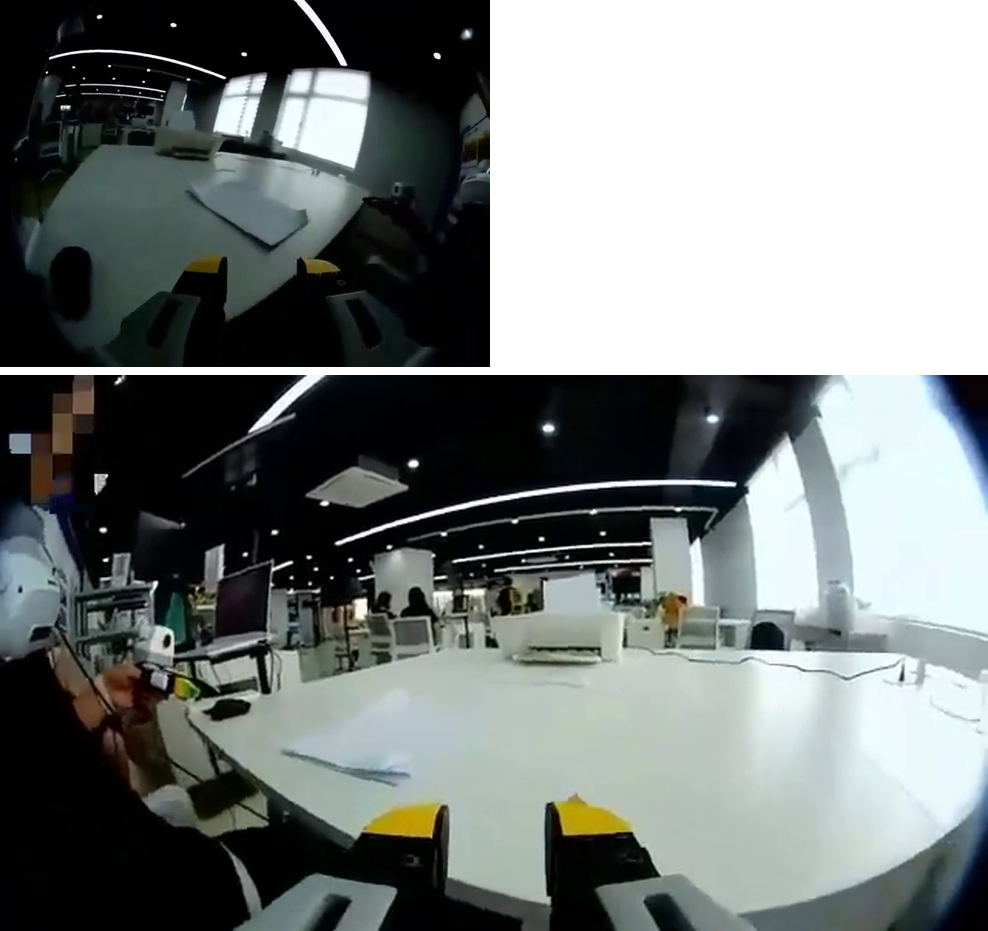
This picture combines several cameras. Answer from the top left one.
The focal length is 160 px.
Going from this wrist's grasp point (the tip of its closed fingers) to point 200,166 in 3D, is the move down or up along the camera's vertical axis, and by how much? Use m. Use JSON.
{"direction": "up", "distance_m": 0.137}

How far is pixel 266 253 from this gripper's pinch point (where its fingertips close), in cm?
15.7

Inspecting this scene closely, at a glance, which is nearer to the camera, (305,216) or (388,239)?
(305,216)

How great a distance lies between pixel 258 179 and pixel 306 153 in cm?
216.6

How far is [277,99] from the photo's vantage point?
3.098 metres

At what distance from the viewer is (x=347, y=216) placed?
56.3 centimetres

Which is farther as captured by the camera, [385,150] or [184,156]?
[385,150]

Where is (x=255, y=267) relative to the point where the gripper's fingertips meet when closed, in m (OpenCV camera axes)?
(-0.003, 0.077, 0.100)

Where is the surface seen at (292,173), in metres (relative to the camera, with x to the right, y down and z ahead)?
(0.262, -0.077, 1.223)

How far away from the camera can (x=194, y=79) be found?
4398 mm

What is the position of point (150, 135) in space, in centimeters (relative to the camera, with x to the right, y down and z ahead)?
(-221.5, -100.3, 265.9)

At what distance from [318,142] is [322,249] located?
8.407 feet

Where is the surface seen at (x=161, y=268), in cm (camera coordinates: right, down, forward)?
(-12.8, 11.2, 16.5)

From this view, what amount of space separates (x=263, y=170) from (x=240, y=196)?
0.605 meters

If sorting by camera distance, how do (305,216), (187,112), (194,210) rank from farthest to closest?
(187,112) → (305,216) → (194,210)

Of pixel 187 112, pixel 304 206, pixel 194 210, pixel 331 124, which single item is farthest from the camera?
pixel 331 124

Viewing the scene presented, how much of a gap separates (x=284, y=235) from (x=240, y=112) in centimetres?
407.0

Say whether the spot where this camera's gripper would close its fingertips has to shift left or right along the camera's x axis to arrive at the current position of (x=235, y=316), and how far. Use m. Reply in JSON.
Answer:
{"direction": "left", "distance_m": 0.023}

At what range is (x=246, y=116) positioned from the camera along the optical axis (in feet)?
12.255

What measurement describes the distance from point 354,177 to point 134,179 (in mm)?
2540

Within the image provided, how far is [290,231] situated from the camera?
1.151 feet

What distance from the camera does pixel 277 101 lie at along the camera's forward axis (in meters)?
3.088

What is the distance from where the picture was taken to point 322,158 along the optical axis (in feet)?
8.238

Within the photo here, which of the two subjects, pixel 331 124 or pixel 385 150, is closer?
pixel 385 150

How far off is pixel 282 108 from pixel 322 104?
2.903 ft

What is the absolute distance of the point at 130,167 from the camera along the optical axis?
1.545 ft

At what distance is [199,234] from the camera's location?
0.874 feet
